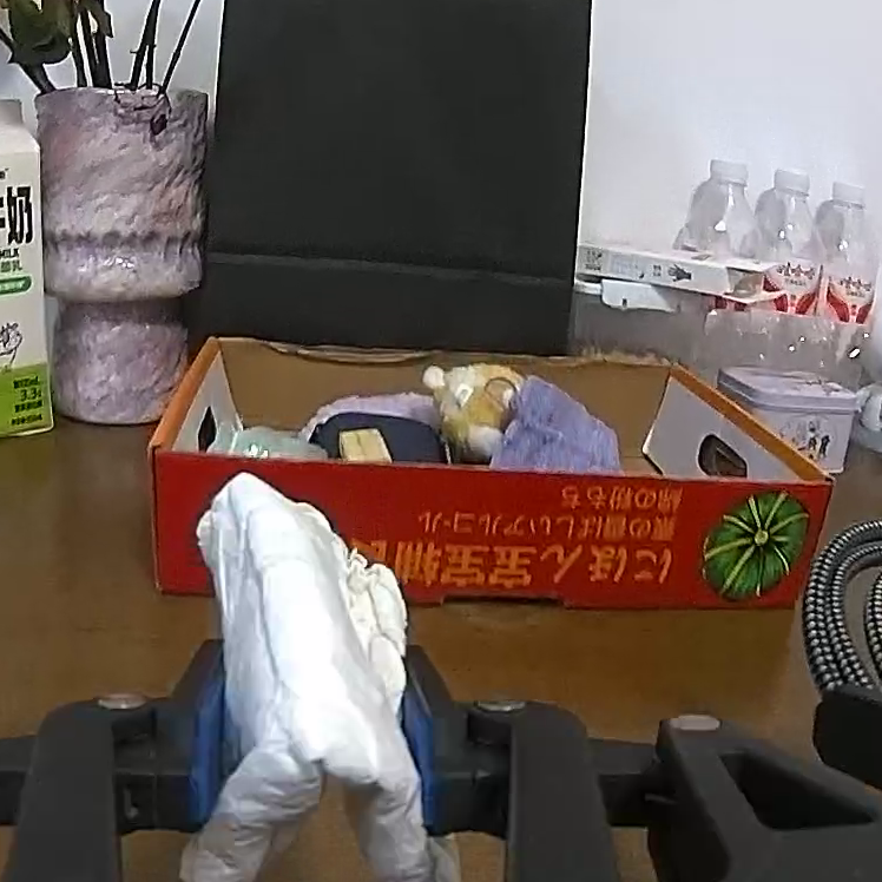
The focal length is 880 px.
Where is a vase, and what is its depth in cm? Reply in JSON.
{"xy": [126, 217], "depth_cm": 56.5}
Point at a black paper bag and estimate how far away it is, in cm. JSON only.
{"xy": [394, 153], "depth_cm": 56.6}
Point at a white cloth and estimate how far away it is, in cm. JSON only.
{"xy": [309, 617], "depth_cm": 11.8}
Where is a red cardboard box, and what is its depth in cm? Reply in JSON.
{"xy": [716, 509], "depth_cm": 37.9}
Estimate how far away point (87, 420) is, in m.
0.626
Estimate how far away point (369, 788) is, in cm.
10.2
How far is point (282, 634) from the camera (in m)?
0.115
